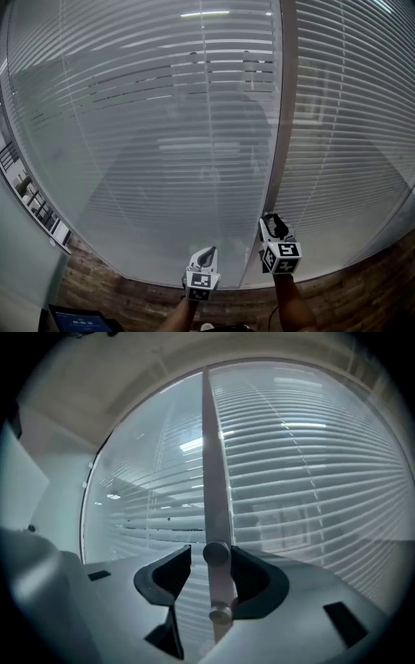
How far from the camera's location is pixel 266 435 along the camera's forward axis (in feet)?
0.496

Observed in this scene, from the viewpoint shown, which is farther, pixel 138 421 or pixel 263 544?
pixel 138 421

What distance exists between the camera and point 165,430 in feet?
0.884

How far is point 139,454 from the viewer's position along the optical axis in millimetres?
289

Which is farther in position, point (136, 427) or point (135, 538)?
point (136, 427)

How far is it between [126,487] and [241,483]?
35.1 cm

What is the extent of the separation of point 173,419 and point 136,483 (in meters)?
0.247

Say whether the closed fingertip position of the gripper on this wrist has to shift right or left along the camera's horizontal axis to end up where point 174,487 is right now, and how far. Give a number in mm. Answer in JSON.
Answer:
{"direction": "left", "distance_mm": 62}

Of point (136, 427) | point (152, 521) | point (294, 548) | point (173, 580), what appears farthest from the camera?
point (136, 427)

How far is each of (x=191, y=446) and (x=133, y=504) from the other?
22.5cm

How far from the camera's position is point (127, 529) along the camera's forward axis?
23.0 cm

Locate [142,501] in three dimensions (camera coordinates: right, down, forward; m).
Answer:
(-0.168, 0.013, 0.227)

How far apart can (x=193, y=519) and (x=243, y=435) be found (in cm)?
18.5

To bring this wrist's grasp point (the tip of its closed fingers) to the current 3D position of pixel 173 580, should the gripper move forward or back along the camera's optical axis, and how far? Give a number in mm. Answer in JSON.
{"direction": "back", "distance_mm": 41}

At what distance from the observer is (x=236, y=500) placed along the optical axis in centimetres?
14.1

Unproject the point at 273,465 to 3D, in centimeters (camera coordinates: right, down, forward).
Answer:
(10.6, -5.1, 13.6)

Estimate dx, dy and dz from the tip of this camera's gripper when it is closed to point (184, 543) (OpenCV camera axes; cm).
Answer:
(-3.7, 3.1, 5.8)

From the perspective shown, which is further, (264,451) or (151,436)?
(151,436)

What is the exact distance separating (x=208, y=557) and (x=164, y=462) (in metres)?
0.229

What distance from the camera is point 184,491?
0.186 meters

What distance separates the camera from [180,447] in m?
0.221

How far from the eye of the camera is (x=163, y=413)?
32.0 cm

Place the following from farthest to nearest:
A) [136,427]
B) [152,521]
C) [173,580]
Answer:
[136,427] > [152,521] > [173,580]

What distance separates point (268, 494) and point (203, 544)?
128 mm

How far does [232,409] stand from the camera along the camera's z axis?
194mm

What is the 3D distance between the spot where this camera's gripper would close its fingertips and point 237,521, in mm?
59

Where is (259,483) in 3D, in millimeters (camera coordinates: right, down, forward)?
(78, -20, 137)
